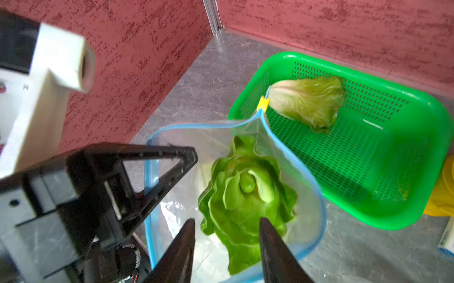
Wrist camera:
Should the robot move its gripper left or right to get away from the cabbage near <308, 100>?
left
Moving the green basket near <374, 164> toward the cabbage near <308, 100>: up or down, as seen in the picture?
up
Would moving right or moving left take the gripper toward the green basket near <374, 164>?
right
